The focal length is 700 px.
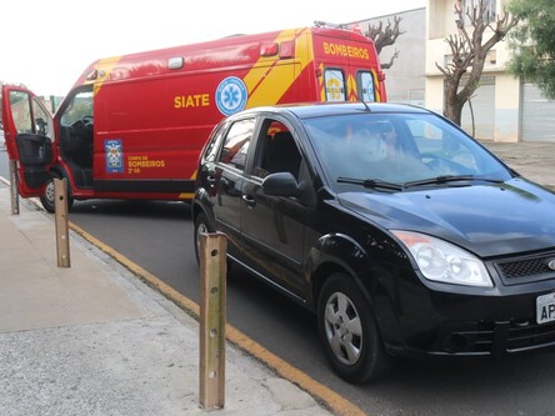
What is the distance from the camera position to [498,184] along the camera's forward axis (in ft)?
15.5

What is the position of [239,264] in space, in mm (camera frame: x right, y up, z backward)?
(-322, -476, -5943)

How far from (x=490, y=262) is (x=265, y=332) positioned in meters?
2.14

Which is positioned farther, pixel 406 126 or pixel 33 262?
pixel 33 262

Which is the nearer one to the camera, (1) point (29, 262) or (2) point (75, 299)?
(2) point (75, 299)

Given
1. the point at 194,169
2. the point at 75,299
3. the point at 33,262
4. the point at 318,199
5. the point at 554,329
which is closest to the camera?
the point at 554,329

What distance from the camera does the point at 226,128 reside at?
261 inches

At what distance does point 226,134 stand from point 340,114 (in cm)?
161

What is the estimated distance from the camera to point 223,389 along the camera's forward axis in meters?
3.73

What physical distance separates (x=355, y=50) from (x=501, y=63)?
68.5 feet

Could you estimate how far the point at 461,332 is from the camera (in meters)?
3.66

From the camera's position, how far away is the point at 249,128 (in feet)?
19.7

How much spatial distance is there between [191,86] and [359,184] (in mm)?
6326

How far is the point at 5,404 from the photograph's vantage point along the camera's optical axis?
379cm

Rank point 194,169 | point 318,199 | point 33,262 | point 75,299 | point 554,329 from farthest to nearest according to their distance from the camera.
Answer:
1. point 194,169
2. point 33,262
3. point 75,299
4. point 318,199
5. point 554,329

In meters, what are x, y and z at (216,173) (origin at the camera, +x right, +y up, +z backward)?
(-0.55, 0.32, -6.35)

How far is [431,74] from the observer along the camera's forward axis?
32.2 m

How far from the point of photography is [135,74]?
36.5 ft

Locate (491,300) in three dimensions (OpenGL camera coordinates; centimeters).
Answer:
(111, -48, -360)

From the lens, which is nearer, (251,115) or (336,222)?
(336,222)

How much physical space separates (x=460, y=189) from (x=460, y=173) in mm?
405

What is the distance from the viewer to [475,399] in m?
3.98

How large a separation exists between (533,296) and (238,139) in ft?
10.7
